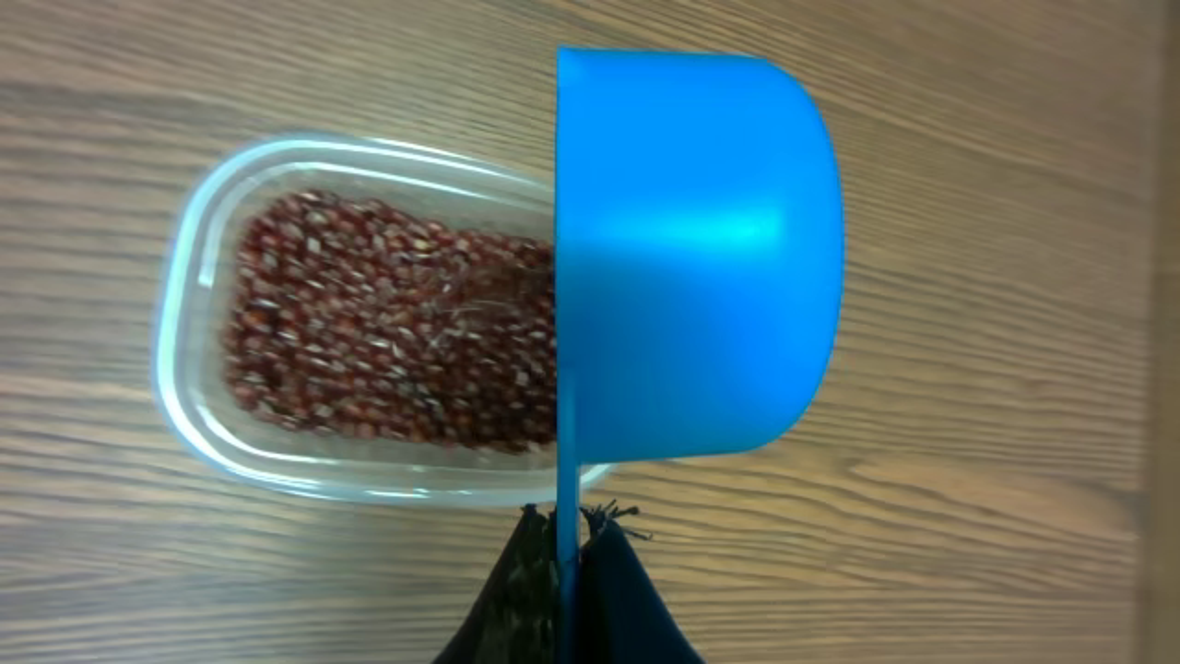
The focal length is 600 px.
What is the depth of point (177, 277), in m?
0.178
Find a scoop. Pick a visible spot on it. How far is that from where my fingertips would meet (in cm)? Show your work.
Where the fingertips would meet: at (583, 549), depth: about 9.5 cm
Scoop: at (697, 240), depth: about 8.5 cm
Forward = object depth - fingertip depth = 8.5 - 9.5 = -1.0 cm
Right of the fingertips: about 1.6 cm
Down from the fingertips: about -4.7 cm
Straight-line distance = sqrt(forward^2 + right^2 + down^2) = sqrt((-1.0)^2 + 1.6^2 + (-4.7)^2) = 5.1 cm
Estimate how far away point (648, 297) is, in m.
0.085
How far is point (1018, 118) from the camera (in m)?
0.394
